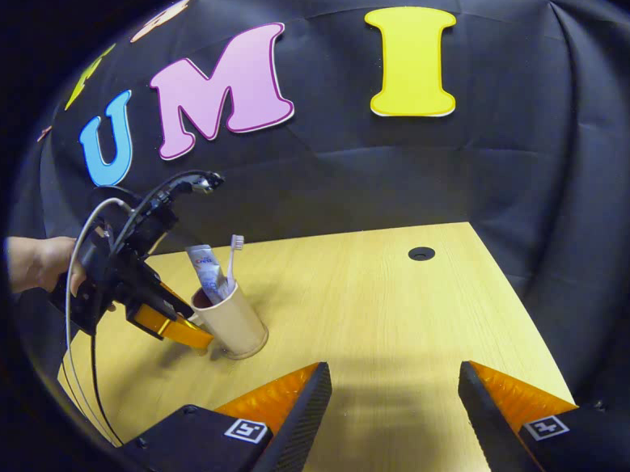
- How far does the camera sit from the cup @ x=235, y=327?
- Approx. 33.2 cm
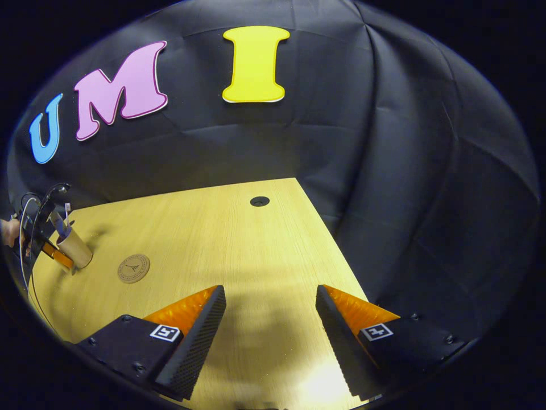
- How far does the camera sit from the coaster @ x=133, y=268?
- Approx. 29.2 cm
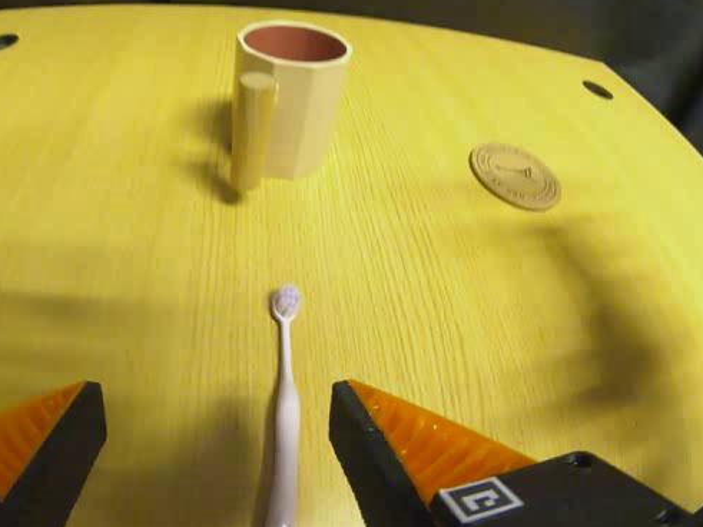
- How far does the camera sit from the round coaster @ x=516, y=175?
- Approx. 38.9 cm
